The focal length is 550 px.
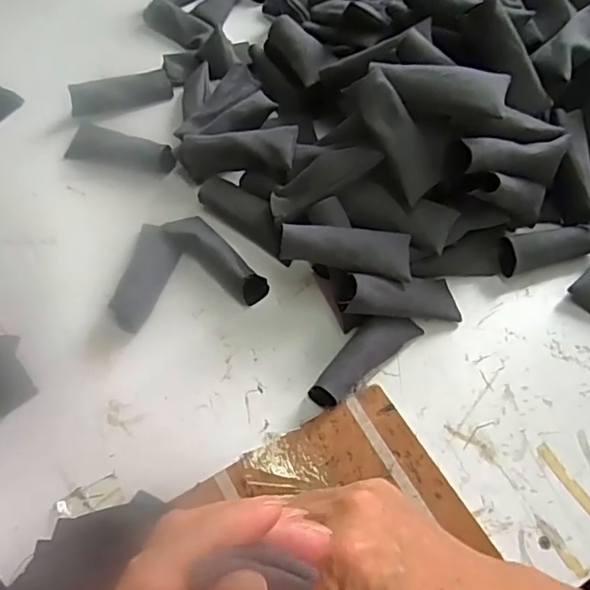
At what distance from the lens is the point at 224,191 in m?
0.504

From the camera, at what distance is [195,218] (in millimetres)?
507

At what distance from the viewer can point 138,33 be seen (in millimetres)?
656

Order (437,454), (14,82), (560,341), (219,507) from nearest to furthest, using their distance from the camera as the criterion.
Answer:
(219,507), (437,454), (560,341), (14,82)

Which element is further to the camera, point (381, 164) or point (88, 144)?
point (88, 144)

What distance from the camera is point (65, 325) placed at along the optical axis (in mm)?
452

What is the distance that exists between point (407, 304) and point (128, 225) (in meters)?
0.266

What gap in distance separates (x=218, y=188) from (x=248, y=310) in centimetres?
12.1

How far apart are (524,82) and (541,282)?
6.76 inches

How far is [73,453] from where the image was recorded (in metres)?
0.397

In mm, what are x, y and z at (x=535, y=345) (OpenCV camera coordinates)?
(199, 42, 455)

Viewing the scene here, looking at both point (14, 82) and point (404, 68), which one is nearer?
point (404, 68)

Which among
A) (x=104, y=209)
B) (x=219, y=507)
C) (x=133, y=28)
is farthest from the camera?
(x=133, y=28)

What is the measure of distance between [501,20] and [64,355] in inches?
17.50

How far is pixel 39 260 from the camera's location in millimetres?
488

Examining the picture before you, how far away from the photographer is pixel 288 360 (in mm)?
441

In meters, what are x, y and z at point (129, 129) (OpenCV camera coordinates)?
(-0.169, -0.170, 0.562)

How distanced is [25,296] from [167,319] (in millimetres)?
126

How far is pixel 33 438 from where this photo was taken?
0.402 meters

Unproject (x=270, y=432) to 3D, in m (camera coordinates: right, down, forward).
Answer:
(-0.019, 0.103, 0.408)

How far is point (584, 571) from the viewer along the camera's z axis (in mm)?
365

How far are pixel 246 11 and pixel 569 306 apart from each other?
51.3cm
